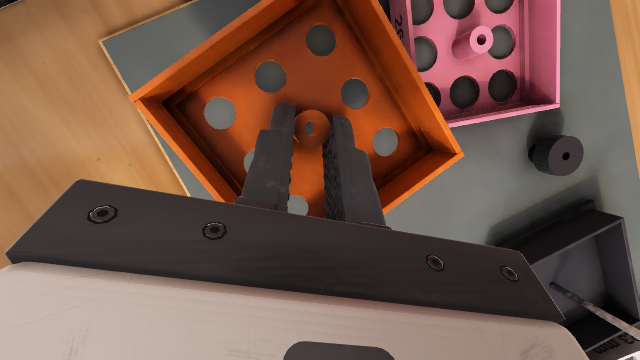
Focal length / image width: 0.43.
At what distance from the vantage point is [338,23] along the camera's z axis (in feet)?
0.50

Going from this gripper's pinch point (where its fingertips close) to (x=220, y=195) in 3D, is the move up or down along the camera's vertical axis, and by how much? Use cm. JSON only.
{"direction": "down", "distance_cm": 3.5}

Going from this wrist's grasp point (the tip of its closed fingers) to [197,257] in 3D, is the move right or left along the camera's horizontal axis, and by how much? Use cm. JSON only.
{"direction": "left", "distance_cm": 1.7}

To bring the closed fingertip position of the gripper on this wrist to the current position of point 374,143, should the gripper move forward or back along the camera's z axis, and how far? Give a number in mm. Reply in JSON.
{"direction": "forward", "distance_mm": 80}

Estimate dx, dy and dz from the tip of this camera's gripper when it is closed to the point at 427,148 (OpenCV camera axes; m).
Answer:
(0.068, 0.010, 0.017)

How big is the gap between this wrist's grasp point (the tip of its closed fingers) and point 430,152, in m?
0.07

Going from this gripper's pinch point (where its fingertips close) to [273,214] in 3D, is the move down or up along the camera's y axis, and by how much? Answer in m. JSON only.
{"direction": "down", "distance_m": 0.036}

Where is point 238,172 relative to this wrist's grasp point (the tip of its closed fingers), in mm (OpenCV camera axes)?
(-40, 24, 9)

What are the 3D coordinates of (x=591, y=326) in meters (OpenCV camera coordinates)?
(0.260, 0.140, 0.274)

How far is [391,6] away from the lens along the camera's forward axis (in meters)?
0.20

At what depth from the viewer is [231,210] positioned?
0.06 metres

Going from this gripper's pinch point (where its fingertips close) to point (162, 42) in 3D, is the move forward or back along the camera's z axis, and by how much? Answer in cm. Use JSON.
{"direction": "forward", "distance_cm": 4.5}

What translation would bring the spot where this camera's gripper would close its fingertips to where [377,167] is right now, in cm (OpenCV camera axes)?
(3.9, 2.1, 2.0)

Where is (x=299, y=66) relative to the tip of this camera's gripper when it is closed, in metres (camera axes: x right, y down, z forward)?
(-0.006, -0.033, 0.003)

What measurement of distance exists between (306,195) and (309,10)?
9.9 cm

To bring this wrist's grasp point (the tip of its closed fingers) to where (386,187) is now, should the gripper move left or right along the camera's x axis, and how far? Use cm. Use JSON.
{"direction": "right", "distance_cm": 4.3}

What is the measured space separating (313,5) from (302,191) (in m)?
0.10

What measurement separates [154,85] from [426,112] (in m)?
0.13

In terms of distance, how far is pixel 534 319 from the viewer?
0.06 meters

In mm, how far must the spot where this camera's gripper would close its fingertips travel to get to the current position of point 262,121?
27
